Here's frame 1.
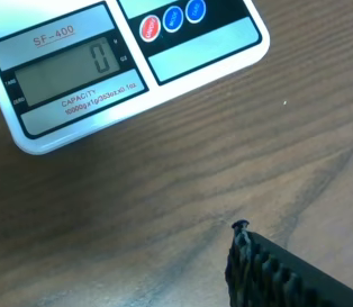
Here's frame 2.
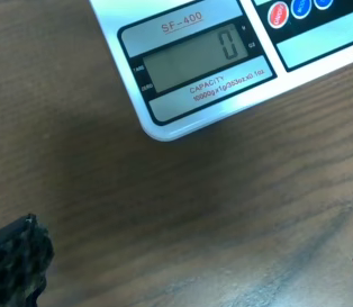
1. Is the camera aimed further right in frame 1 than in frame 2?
yes
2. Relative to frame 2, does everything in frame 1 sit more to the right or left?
left
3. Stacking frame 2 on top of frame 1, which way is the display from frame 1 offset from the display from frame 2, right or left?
left
